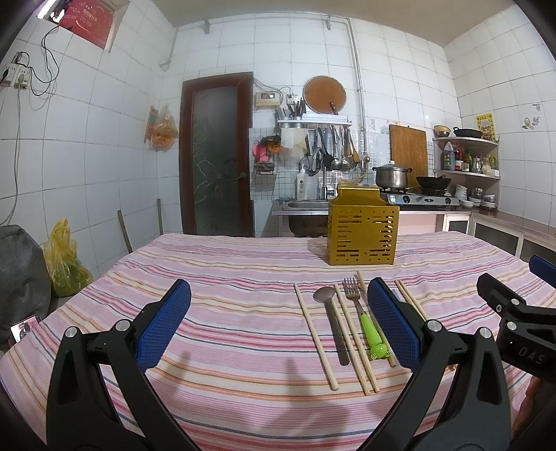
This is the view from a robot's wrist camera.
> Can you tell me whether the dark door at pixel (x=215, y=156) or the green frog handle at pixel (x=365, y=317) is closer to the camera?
green frog handle
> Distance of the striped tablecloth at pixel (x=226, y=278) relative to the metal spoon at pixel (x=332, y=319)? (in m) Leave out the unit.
0.21
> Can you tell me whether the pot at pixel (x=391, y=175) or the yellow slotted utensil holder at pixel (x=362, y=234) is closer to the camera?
yellow slotted utensil holder
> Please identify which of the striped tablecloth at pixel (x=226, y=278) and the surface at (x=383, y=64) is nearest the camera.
striped tablecloth at pixel (x=226, y=278)
